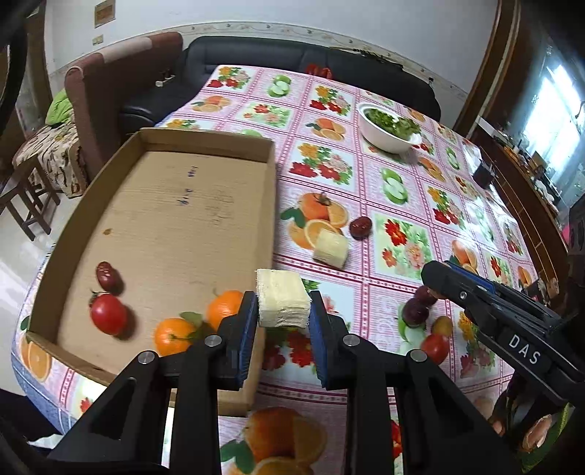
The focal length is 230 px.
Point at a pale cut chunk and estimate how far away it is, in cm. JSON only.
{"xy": [282, 302], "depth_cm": 10.9}
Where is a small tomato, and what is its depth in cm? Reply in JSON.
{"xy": [435, 347], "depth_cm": 15.9}
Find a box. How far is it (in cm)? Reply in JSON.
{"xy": [272, 205], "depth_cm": 21.2}
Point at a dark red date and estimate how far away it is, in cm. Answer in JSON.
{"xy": [107, 275], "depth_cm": 15.3}
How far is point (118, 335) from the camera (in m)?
0.14
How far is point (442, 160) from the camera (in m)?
0.45
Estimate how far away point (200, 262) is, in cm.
19.8
